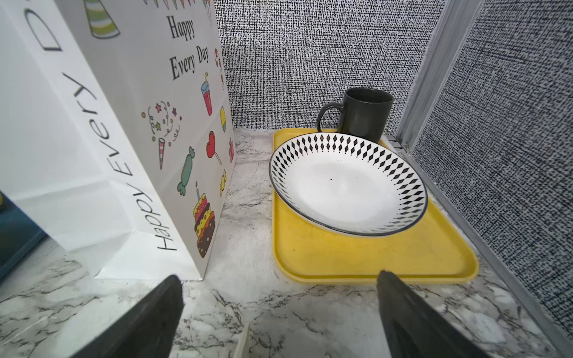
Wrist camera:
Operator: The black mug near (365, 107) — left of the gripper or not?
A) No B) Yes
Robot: A) No
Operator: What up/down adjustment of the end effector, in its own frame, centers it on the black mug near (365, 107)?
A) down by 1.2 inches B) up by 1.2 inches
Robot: B) up by 1.2 inches
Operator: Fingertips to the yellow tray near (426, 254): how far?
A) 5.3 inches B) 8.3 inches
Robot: B) 8.3 inches
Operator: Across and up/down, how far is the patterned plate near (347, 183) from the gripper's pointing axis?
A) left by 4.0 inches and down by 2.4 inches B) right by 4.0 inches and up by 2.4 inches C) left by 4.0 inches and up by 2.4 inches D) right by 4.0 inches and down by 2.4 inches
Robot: D) right by 4.0 inches and down by 2.4 inches
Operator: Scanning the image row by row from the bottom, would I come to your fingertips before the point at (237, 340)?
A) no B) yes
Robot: A) no
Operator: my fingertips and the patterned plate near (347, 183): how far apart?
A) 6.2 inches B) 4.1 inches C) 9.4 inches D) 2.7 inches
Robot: C) 9.4 inches
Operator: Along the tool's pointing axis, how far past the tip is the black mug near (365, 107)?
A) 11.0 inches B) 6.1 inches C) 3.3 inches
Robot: A) 11.0 inches
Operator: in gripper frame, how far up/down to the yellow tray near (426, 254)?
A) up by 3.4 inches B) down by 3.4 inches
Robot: B) down by 3.4 inches
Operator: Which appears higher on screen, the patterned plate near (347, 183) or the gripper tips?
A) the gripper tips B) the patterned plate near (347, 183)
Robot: B) the patterned plate near (347, 183)
